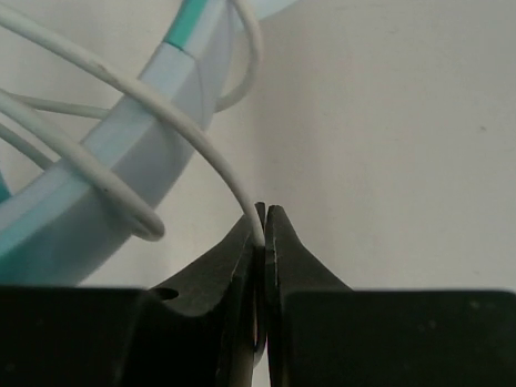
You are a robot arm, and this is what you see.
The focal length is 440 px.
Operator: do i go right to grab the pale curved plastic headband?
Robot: No.
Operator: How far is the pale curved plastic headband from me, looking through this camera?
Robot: The estimated depth of the pale curved plastic headband from the camera is 7 cm.
